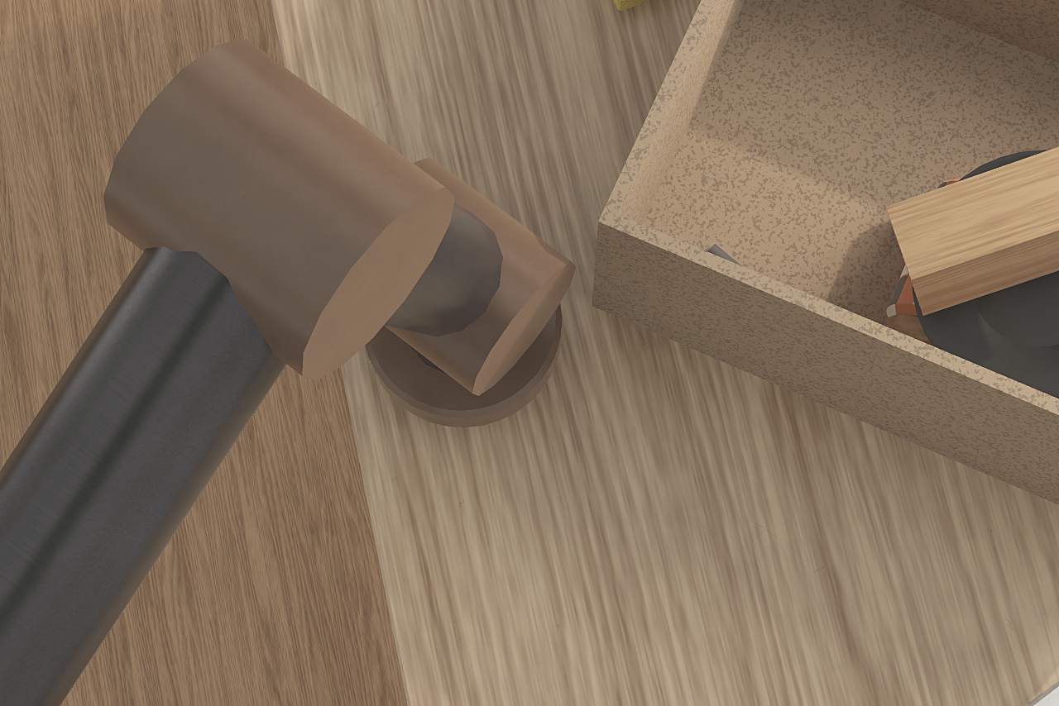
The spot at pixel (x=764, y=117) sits one hundred twenty-four centimetres from the camera.
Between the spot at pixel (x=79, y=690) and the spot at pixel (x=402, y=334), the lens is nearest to the spot at pixel (x=402, y=334).
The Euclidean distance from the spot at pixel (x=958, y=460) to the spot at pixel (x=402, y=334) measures thirty-eight centimetres.
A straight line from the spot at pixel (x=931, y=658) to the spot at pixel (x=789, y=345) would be twenty-two centimetres long.
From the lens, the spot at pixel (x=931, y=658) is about one hundred fourteen centimetres away.
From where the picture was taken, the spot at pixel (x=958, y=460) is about one hundred seventeen centimetres away.
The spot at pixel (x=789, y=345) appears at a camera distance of one hundred ten centimetres.
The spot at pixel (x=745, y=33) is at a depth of one hundred twenty-five centimetres.
